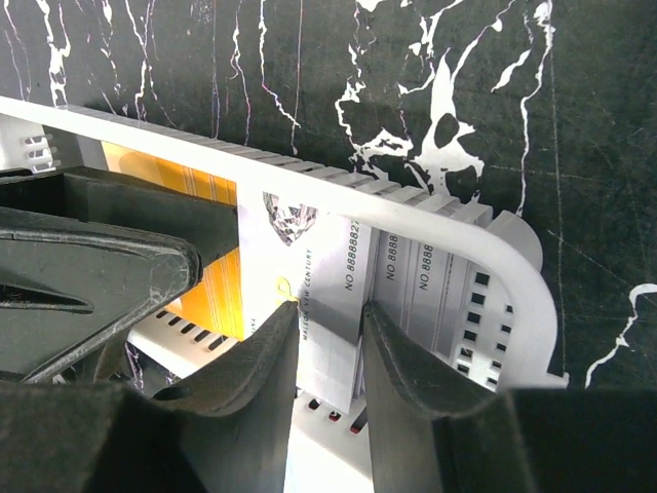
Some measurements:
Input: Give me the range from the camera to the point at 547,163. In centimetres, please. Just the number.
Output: 11.4
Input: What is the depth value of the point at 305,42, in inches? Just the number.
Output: 5.6
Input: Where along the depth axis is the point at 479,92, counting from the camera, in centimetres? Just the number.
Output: 11.8
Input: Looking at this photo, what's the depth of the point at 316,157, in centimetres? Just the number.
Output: 15.9
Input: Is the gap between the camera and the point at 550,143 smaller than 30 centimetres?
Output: Yes.
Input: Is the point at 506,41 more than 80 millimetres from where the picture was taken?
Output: Yes.
